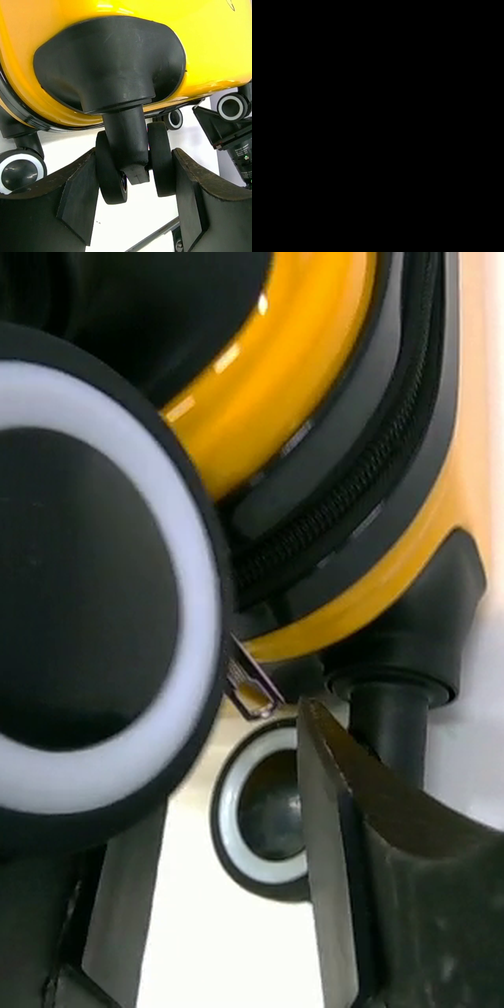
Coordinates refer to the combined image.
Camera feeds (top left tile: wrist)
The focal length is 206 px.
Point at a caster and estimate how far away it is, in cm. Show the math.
Location: (159, 165)
Edges: (154, 122), (169, 195)
Apparent size = √((169 - 154)² + (195 - 122)²) = 75 px
Physical size ≈ 4.7 cm
Depth = focal length · physical size / apparent size = 206 · 4.7 / 75 = 12.9 cm
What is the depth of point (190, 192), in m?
0.090
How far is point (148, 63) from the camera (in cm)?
10.7
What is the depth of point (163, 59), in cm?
11.6
